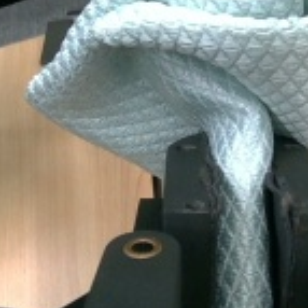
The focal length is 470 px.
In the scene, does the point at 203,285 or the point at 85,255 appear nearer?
the point at 203,285

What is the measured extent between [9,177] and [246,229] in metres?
0.26

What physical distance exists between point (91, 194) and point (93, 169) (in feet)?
0.06

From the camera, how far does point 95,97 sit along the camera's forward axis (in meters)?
0.10

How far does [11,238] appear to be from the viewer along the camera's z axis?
0.969 feet

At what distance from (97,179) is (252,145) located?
0.726 ft

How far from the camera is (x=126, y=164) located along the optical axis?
0.30 m

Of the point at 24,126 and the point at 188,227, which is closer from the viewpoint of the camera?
the point at 188,227

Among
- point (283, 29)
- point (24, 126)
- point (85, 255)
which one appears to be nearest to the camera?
point (283, 29)

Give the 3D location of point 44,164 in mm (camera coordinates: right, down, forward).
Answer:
(-72, 7, 317)

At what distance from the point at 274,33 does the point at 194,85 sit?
1.9 cm

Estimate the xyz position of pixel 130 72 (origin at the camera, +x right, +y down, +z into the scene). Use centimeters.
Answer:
(-0.4, -1.6, 9.3)

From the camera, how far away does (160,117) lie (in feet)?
0.33

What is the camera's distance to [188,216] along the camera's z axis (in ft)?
0.24

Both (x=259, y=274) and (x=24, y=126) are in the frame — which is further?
(x=24, y=126)

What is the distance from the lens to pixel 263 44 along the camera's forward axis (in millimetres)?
77

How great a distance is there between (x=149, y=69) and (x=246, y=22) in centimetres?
2.2

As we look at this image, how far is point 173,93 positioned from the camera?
9.2 centimetres

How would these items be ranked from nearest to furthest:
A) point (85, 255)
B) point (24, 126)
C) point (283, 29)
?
1. point (283, 29)
2. point (85, 255)
3. point (24, 126)

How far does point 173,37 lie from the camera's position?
7.9cm

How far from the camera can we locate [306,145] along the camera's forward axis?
0.09 meters

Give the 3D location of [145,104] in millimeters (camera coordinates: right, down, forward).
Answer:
(-2, -10, 98)

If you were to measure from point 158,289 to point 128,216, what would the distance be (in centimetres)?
22.2
